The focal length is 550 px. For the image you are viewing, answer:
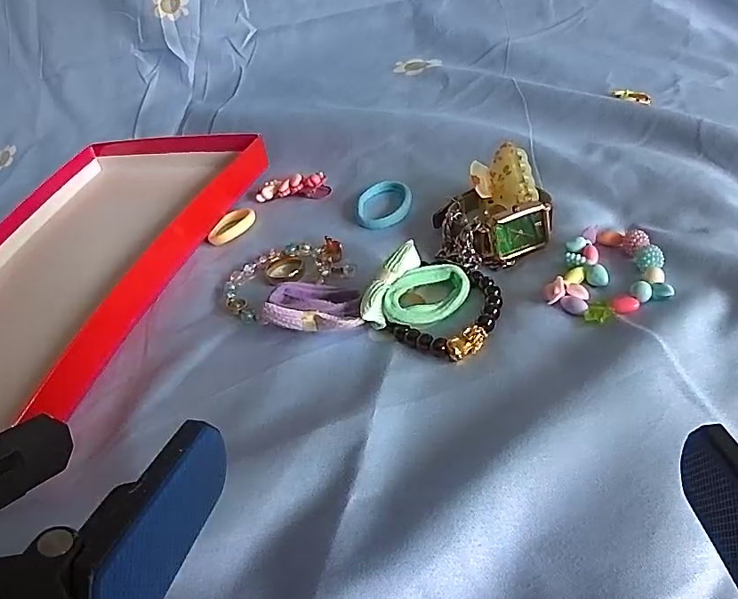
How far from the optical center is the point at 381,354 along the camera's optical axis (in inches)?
9.36

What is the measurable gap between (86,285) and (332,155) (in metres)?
0.202

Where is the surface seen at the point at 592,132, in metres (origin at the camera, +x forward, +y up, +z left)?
(0.325, 0.109, -0.144)

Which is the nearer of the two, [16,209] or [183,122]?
[16,209]

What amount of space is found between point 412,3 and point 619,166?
35.3 centimetres

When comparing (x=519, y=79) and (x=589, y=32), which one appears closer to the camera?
(x=519, y=79)

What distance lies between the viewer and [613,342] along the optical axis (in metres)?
0.198

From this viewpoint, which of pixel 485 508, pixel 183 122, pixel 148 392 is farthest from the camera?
pixel 183 122

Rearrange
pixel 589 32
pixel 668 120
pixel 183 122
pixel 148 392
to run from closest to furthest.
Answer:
pixel 148 392 → pixel 668 120 → pixel 589 32 → pixel 183 122

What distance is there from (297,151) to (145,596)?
0.379 metres

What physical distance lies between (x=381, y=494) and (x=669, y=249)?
17.8 centimetres

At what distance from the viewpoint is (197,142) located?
428 millimetres

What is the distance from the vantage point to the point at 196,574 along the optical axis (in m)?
0.166

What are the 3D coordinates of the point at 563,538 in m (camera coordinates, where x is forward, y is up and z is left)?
(0.145, -0.072, -0.055)

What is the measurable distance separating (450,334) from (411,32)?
15.75 inches

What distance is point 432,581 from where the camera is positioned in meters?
0.143

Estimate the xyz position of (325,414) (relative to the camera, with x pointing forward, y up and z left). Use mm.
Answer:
(212, -45, 18)

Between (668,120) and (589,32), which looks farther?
(589,32)

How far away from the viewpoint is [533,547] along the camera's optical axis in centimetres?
14.6

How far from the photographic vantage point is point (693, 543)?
0.427ft

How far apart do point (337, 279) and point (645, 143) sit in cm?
20.6

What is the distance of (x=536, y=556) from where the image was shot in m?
0.144

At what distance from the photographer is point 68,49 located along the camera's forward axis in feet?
1.971
